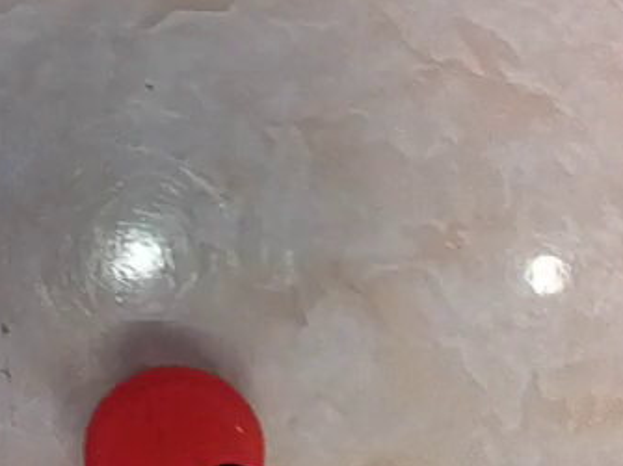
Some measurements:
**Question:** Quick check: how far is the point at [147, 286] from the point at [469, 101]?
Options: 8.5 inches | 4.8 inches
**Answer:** 4.8 inches

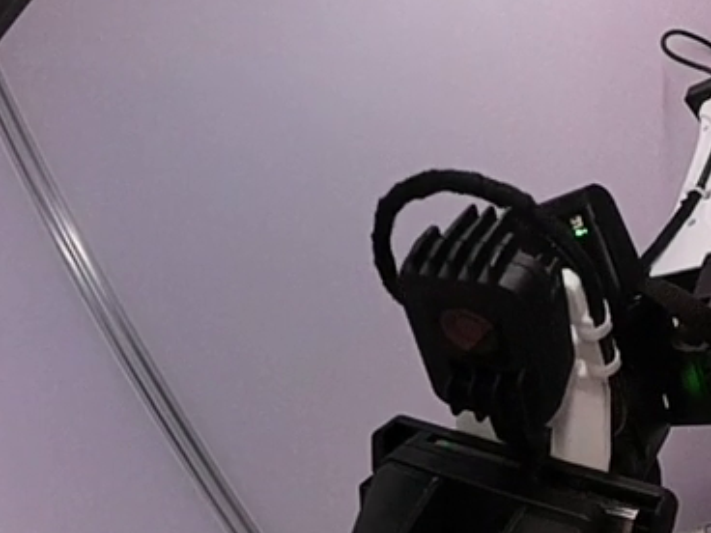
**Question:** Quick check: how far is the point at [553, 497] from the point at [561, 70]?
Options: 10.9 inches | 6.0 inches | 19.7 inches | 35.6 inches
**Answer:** 19.7 inches

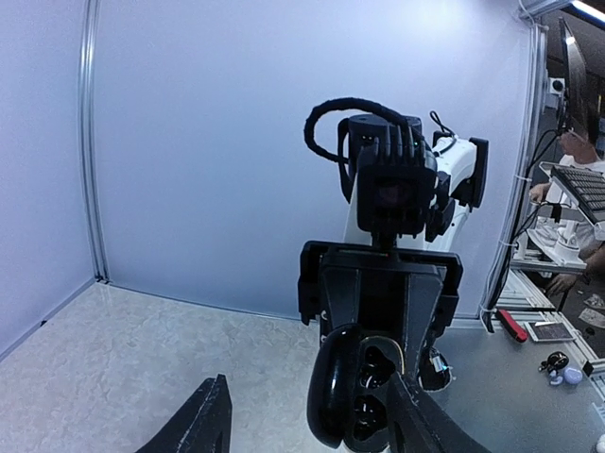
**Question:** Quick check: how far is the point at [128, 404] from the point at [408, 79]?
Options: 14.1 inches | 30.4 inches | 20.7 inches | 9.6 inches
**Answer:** 30.4 inches

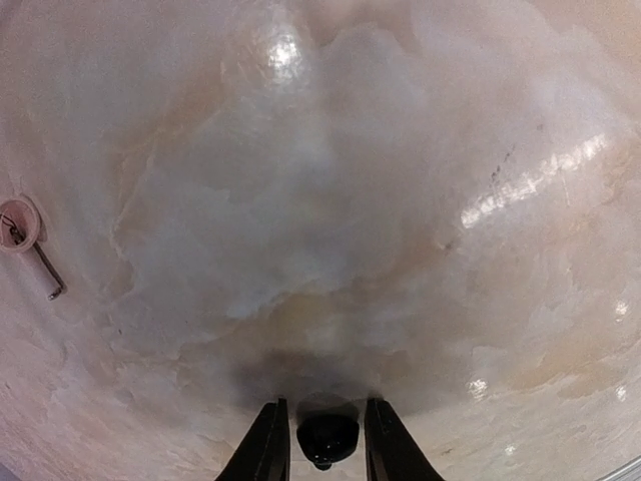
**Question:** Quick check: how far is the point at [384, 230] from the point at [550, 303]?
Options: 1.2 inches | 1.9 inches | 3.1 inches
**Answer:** 1.9 inches

